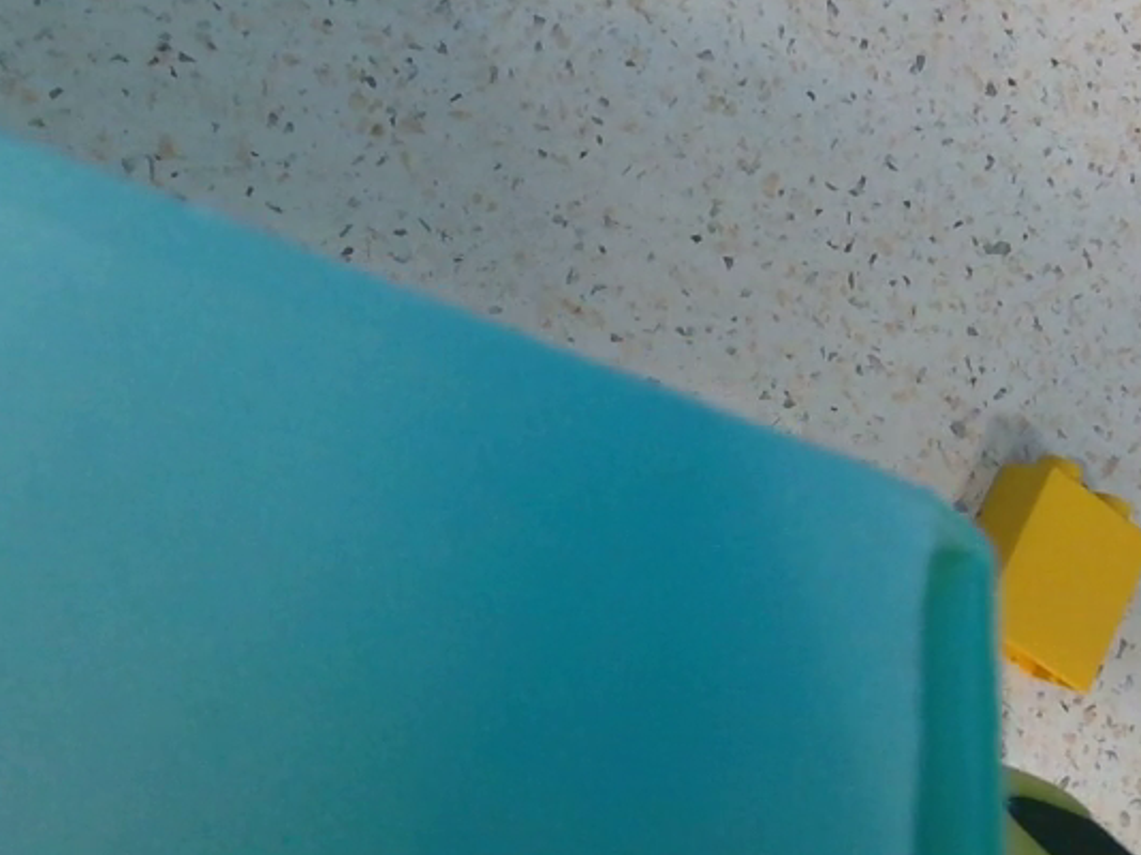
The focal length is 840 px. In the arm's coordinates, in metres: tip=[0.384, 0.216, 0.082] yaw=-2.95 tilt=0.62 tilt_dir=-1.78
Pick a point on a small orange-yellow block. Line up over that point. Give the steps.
Small orange-yellow block: pixel (1067, 539)
Going straight down, the gripper lands at: (490, 620)
Error right in the picture ≈ 0.120 m
Error up in the picture ≈ 0.012 m
Picture right, in the arm's axes = (cos(yaw), sin(yaw)) = (cos(-2.95), sin(-2.95)) = (-0.982, -0.190)
Picture up, in the arm's axes = (-sin(yaw), cos(yaw)) = (0.190, -0.982)
Move = error right * picture right + error up * picture up = 0.120 * (-0.982, -0.190) + 0.012 * (0.190, -0.982) = (-0.116, -0.035) m
Goal = tip + move = (0.384, 0.216) + (-0.116, -0.035) = (0.268, 0.181) m
Distance to move = sqrt((-0.116)^2 + (-0.035)^2) = 0.121 m
Already lined up (within 0.02 m)? 0.121 >= 0.02, so no
